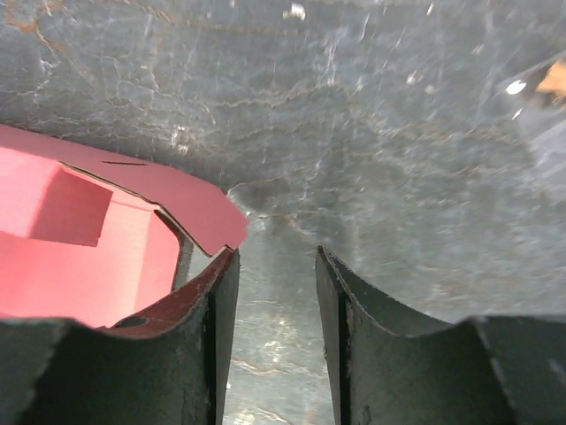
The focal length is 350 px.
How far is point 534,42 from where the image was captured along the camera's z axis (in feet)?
0.54

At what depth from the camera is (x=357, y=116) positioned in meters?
0.17

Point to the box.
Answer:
[199, 212]

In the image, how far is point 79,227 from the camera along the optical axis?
112 mm

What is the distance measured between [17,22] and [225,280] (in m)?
0.17

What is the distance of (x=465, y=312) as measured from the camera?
0.19 m

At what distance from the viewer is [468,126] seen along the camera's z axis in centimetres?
17.2

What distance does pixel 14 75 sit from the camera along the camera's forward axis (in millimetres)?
175

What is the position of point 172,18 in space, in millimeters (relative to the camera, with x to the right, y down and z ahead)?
(-54, -95, 168)

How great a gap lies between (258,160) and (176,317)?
0.368 ft

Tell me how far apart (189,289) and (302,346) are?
0.12 m

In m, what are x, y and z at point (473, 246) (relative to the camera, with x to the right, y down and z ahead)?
(0.102, 0.018, 0.182)

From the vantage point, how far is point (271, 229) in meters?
0.18

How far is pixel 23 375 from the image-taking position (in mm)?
31

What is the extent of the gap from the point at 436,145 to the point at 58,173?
163 mm
